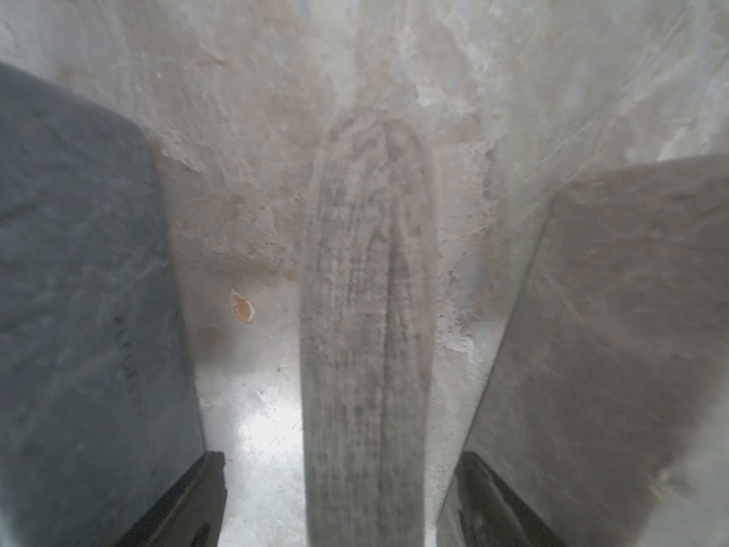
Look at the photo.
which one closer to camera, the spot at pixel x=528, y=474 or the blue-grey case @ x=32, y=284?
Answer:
The blue-grey case @ x=32, y=284
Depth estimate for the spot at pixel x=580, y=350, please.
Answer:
Approximately 0.096 meters
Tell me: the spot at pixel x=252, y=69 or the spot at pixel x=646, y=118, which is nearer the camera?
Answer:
The spot at pixel x=252, y=69
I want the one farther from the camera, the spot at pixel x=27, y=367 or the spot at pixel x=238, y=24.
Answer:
The spot at pixel x=238, y=24
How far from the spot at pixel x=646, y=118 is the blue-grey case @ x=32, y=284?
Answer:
Approximately 0.190 meters
